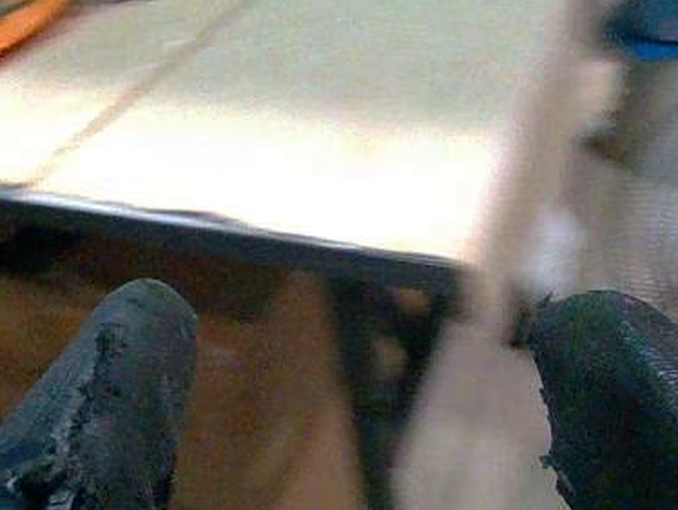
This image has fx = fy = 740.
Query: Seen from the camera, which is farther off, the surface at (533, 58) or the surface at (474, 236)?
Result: the surface at (533, 58)
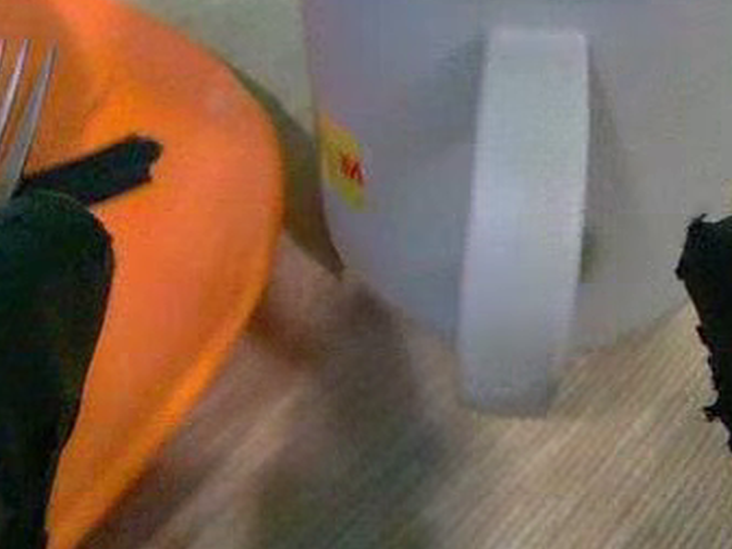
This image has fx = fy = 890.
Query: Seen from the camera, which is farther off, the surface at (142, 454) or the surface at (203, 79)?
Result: the surface at (203, 79)
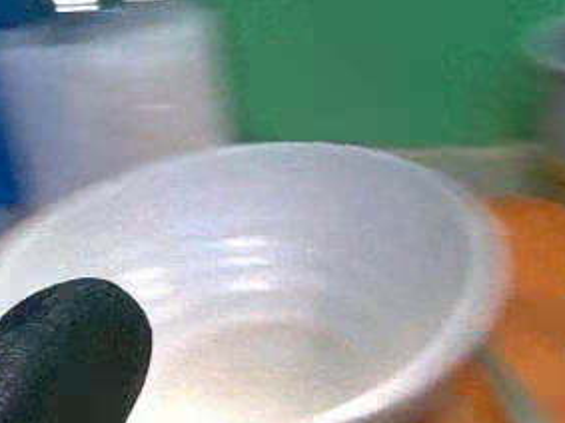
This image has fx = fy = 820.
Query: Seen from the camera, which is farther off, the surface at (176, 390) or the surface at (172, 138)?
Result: the surface at (172, 138)
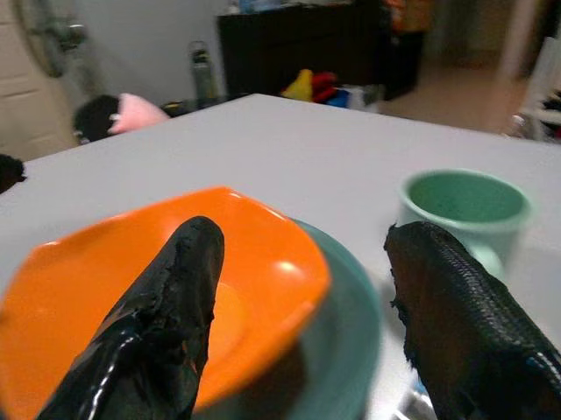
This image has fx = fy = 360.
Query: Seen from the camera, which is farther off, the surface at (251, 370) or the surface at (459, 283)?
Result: the surface at (251, 370)
